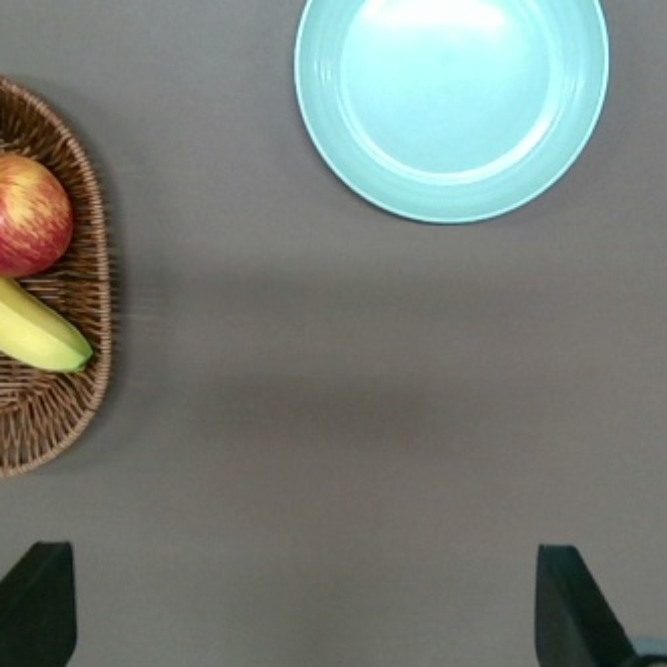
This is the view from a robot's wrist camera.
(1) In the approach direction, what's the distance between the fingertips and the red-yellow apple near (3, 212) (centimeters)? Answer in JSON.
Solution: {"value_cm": 29.9}
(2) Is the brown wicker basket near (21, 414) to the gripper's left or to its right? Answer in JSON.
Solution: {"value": "left"}
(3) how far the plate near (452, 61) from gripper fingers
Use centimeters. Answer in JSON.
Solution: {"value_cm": 40.1}
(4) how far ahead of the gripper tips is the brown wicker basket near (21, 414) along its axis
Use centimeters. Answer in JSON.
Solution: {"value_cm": 37.4}
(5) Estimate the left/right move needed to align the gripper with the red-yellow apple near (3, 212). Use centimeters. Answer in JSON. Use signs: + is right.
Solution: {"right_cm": -19.8}
